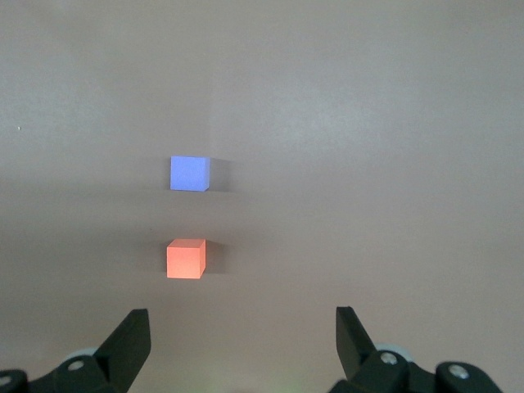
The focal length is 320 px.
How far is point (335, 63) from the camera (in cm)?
58.9
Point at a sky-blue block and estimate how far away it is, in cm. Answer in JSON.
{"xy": [190, 171], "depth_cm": 56.5}
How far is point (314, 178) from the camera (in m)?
0.624
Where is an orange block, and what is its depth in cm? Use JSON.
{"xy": [186, 253], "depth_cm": 58.6}
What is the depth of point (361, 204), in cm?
63.1
